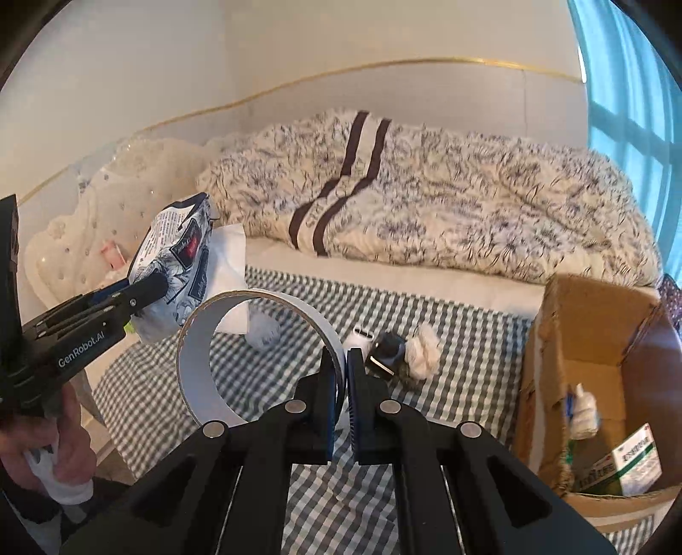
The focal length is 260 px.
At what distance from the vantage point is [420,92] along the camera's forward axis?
3.064ft

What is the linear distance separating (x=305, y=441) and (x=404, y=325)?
392 mm

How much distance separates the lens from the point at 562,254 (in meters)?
0.392

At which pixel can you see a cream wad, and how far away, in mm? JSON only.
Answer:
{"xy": [424, 350], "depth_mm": 332}

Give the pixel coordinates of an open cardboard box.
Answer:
(597,376)

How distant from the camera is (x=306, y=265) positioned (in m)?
0.659

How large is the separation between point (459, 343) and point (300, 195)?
653mm

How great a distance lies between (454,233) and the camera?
20.33 inches

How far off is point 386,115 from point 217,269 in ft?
4.047

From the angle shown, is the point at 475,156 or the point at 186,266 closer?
the point at 186,266

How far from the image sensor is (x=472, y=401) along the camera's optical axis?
0.296m

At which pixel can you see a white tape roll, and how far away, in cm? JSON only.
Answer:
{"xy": [239, 354], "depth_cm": 43.8}

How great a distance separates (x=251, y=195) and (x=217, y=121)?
1.006 meters

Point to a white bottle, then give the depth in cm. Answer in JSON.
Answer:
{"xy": [358, 337], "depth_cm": 38.5}

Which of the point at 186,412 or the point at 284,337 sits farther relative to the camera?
the point at 284,337

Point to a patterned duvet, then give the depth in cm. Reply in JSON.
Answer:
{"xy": [426, 205], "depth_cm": 63.9}

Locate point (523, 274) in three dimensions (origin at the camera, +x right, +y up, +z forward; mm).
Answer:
(374, 24, 443)

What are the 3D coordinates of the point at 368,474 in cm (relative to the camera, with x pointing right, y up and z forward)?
(3.2, -21.6, 24.7)

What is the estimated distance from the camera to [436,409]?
304 millimetres

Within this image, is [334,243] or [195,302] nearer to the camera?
[195,302]

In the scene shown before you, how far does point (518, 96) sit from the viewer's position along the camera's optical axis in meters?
0.714

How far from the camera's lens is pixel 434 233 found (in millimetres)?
535
